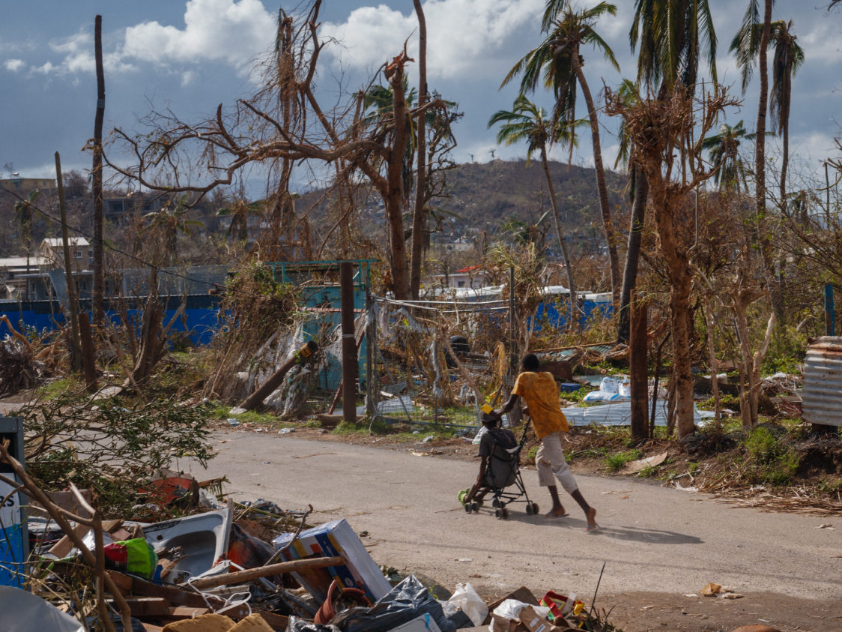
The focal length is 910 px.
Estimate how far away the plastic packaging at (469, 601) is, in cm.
598.0
